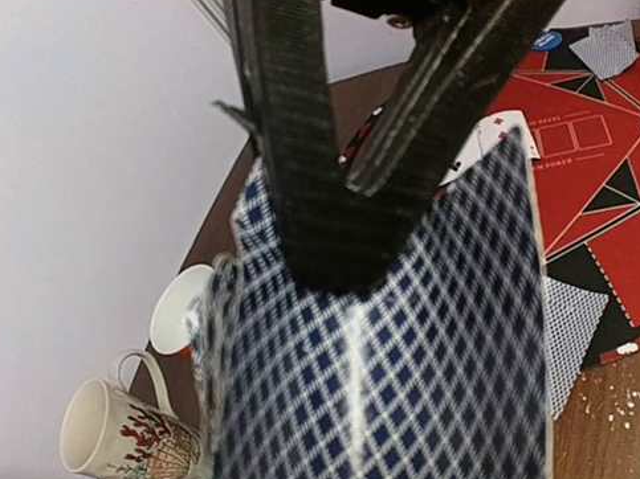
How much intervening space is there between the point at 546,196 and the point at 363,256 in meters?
0.367

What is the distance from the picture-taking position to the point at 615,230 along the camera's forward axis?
0.313 meters

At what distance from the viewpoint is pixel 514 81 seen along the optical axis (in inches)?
19.23

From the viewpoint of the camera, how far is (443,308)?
6.7 cm

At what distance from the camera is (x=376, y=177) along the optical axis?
2.70 inches

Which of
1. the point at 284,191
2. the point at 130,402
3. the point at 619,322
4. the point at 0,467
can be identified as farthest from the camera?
the point at 0,467

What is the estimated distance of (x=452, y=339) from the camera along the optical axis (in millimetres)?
65

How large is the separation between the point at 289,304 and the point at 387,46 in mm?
742

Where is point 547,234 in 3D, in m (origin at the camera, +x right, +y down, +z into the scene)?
(0.197, -0.007, 0.351)

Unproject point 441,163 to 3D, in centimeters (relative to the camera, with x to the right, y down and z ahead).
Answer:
(1.9, -1.2, 6.8)

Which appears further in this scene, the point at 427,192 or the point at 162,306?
the point at 162,306

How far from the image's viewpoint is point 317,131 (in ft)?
0.205

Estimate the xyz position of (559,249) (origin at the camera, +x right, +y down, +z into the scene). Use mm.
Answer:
(199, 6, 335)

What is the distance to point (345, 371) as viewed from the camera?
6.3cm

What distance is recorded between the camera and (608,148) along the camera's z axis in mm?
360

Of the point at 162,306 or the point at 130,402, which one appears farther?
the point at 162,306

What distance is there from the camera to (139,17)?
635mm

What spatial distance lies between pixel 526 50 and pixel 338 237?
46 mm

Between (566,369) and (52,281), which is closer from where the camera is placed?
(566,369)

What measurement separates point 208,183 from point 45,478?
520 mm

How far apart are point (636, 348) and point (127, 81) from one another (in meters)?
0.716

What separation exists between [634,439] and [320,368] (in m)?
0.284

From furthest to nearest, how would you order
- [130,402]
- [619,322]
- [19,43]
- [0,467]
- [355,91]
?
[355,91]
[19,43]
[0,467]
[130,402]
[619,322]
